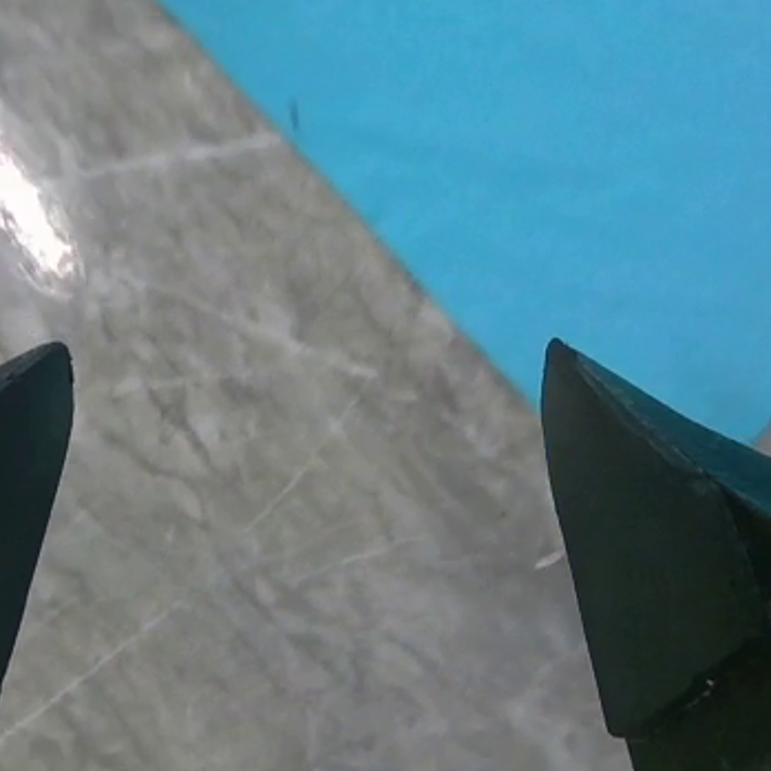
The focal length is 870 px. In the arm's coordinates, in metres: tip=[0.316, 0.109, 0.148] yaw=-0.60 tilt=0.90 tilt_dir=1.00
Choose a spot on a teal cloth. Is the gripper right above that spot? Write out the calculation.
Teal cloth: pixel (637, 20)
Going straight down, the gripper lands at: (337, 324)
Offset right in the picture ≈ 0.099 m
Offset up in the picture ≈ 0.100 m
Picture right, in the arm's axes = (cos(yaw), sin(yaw)) = (cos(-0.60), sin(-0.60)) = (0.825, -0.565)
Picture up, in the arm's axes = (-sin(yaw), cos(yaw)) = (0.565, 0.825)
Move = offset right × picture right + offset up × picture up = 0.099 × (0.825, -0.565) + 0.100 × (0.565, 0.825) = (0.138, 0.027) m
New position = tip + move = (0.316, 0.109) + (0.138, 0.027) = (0.454, 0.136) m
Distance to move = √(0.138² + 0.027²) = 0.141 m
Lined up (within 0.02 m)? 0.141 ≥ 0.02, so no
